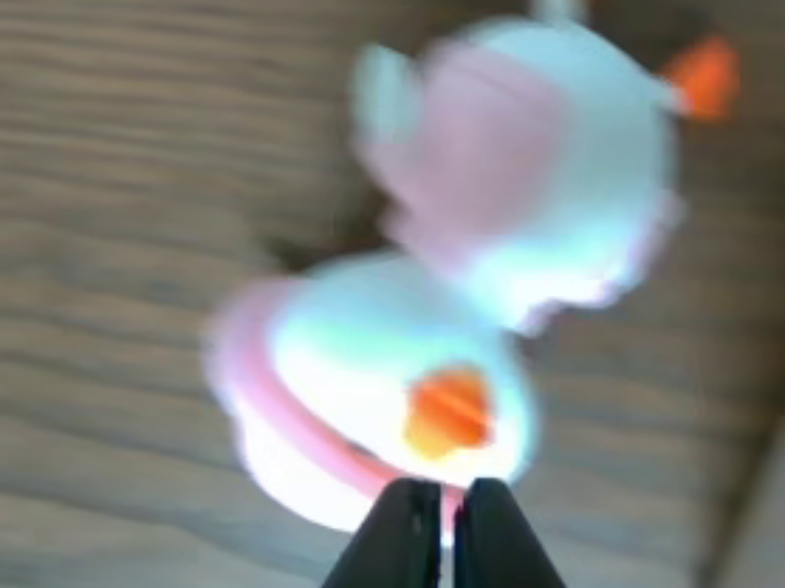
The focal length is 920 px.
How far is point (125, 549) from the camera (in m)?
0.20
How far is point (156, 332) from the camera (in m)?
0.21
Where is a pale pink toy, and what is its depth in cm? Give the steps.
Pixel: (515, 134)
Edges: (290, 508), (588, 28)
Size in the image = sqrt((588 - 290)**2 + (508 - 28)**2) = 565 px
True size ~ 10.4 cm
Depth = focal length * true size / size in the image = 920 * 10.4 / 565 = 16.9 cm
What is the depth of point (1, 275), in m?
0.21
